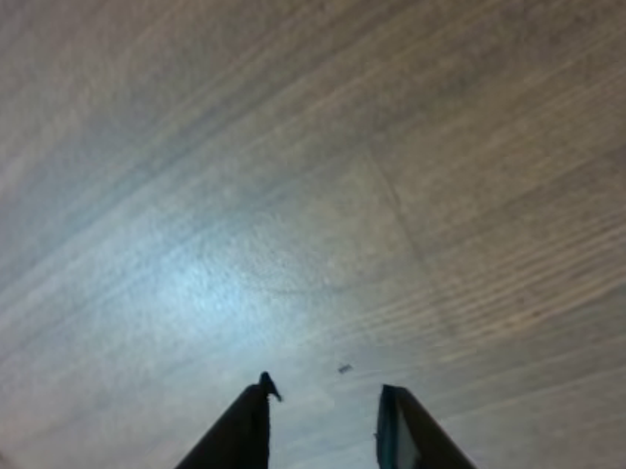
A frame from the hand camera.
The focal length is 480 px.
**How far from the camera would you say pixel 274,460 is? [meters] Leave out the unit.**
0.262

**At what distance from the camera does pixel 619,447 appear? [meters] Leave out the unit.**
0.193

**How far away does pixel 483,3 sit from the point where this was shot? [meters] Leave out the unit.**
0.190

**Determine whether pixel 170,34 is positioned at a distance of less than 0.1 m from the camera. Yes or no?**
no

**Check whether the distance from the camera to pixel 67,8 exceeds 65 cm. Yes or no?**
no

